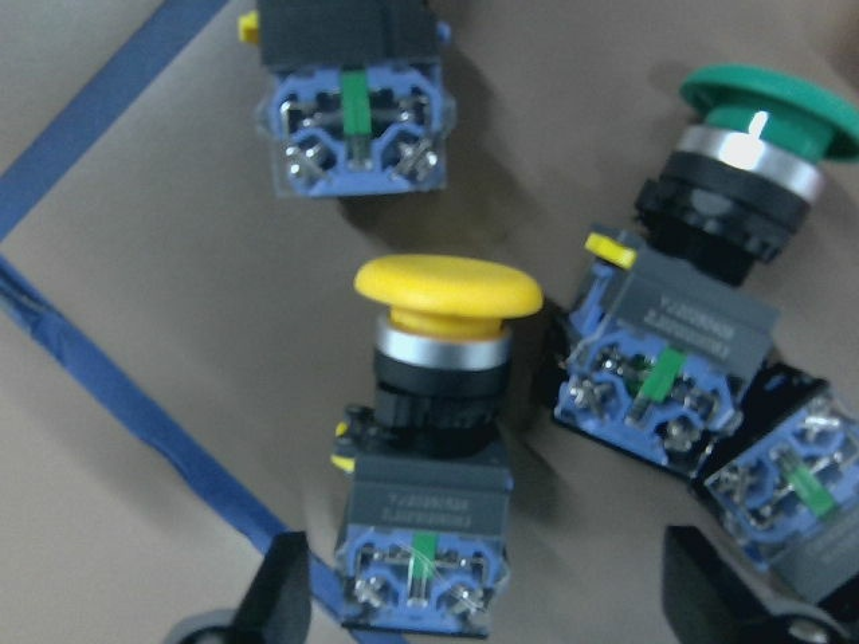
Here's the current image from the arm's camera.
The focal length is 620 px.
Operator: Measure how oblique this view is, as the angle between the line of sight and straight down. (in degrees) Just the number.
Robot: 9
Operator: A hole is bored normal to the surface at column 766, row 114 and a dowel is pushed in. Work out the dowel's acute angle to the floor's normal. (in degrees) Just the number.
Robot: 35
